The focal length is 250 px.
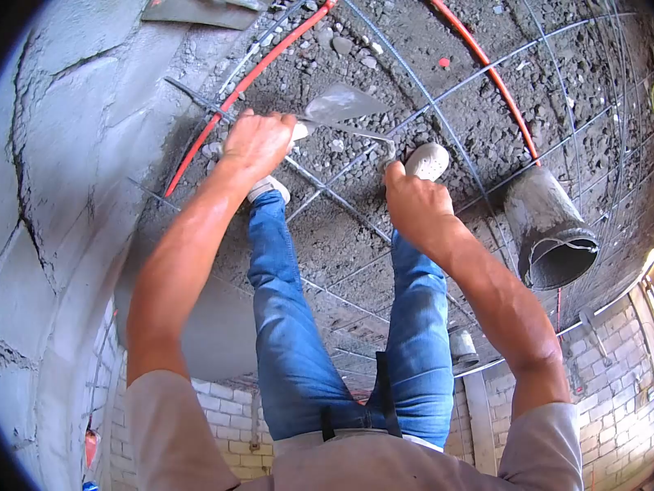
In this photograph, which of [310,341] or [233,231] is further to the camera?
[233,231]

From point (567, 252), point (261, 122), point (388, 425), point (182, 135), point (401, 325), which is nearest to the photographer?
point (261, 122)

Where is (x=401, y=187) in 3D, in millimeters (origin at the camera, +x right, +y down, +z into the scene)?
(95, -75, 310)

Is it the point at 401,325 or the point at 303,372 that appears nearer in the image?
the point at 303,372

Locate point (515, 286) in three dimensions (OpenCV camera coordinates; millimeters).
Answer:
(217, 47, 229)

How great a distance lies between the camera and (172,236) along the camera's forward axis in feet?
0.787

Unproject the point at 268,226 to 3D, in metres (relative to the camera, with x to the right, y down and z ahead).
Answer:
(-0.167, -0.054, 0.703)

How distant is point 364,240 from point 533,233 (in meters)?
0.644

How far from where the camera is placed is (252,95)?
1.903 ft

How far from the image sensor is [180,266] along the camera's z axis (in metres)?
0.237

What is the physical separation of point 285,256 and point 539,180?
2.806 feet

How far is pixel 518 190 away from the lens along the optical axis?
2.162 feet

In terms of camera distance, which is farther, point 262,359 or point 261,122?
point 262,359

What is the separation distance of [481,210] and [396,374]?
0.787 metres

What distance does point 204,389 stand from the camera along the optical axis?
9.274 feet

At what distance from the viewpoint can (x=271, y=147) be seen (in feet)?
1.036

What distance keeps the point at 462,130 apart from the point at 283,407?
33.71 inches

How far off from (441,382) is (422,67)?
753 mm

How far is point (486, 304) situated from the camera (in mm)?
244

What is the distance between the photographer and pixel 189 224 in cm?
25.3

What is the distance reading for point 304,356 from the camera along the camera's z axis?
18.99 inches

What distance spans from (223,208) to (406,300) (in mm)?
422

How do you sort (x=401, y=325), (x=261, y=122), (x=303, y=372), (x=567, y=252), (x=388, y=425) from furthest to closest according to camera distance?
(x=567, y=252)
(x=401, y=325)
(x=303, y=372)
(x=388, y=425)
(x=261, y=122)
